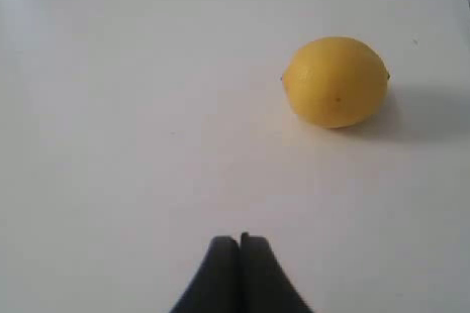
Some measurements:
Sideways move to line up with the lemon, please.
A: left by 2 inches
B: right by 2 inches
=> B
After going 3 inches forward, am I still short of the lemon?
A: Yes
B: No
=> A
